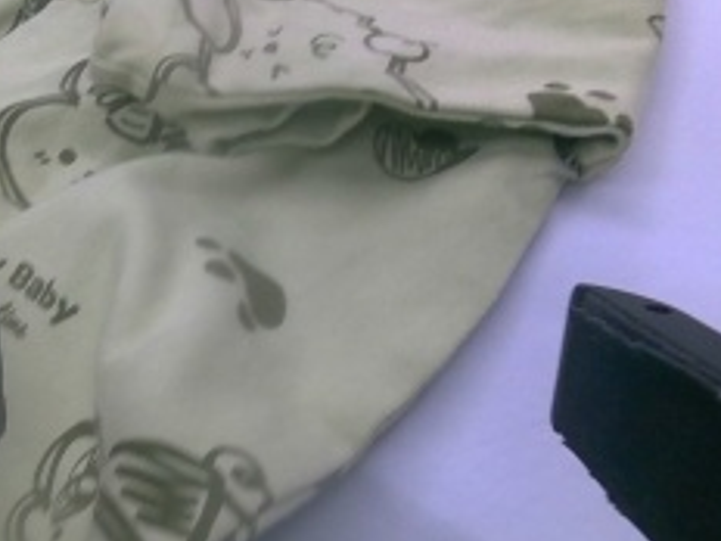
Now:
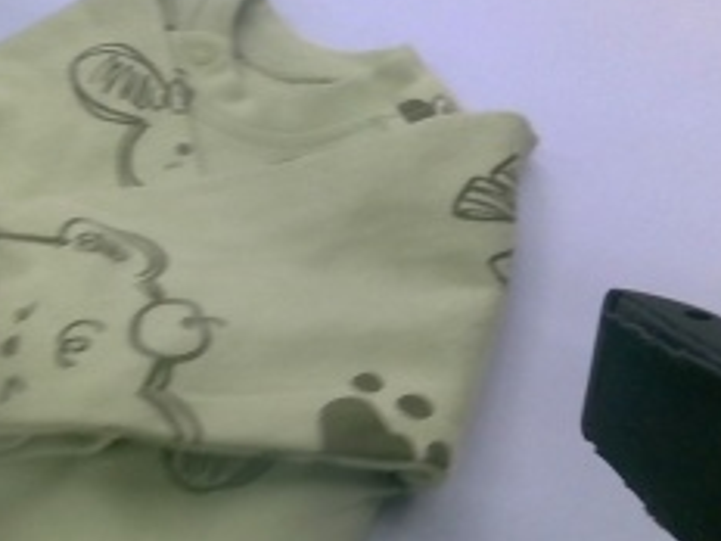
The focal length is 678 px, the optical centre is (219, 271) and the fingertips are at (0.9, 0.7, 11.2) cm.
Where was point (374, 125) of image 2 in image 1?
out of view
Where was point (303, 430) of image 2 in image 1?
[517, 101]
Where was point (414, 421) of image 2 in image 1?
[603, 101]
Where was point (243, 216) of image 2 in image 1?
out of view
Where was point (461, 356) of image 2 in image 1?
[632, 74]
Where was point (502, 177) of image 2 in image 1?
out of view
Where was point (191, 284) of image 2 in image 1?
[399, 29]
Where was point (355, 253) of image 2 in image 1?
[530, 17]
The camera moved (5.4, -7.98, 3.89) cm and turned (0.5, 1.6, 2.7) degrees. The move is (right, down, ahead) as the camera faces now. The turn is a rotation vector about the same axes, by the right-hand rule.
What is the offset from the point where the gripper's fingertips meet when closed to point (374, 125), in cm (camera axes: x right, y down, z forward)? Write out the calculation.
Same point in image 1: out of view, so can't triangulate
Depth ≈ 21.6 cm
Right of the camera = (x − centre x) × depth / focal length = (374 − 219) × 21.6 / 678 = 4.9 cm
Down from the camera = (y − centre y) × depth / focal length = (125 − 271) × 21.6 / 678 = -4.7 cm
From the fingertips = (right, down, depth) − fingertips = (4.9, -4.7, 21.6) − (0.9, 0.7, 11.2) = (4.0, -5.4, 10.4) cm
Would the fingertips close on that exact spot? no
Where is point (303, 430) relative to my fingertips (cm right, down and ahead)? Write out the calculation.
Same point in image 1: (517, 101)
Lens distortion: small
Corrected for the turn = (517, 101) rotated by (-0.5, -1.6, -2.7) degrees = (486, 96)
Parallax in y = 96 − 430 = -334 px
Pixels from centre = 96 − 271 = -175 px
Depth = (focal length × move down − pixels from centre × move ahead) / parallax = (678 × (-7.98) − (-175) × 3.89) / (-334) = (-5410.44 − (-680.75)) / (-334) = -4729.69 / (-334) = 14.2 cm
Right of the camera = (x − centre x) × depth / focal length = (303 − 219) × 14.2 / 678 = 1.8 cm
Down from the camera = (y − centre y) × depth / focal length = (430 − 271) × 14.2 / 678 = 3.3 cm
From the fingertips = (right, down, depth) − fingertips = (1.8, 3.3, 14.2) − (0.9, 0.7, 11.2) = (0.9, 2.6, 3.0) cm
Would the fingertips close on that exact spot? no
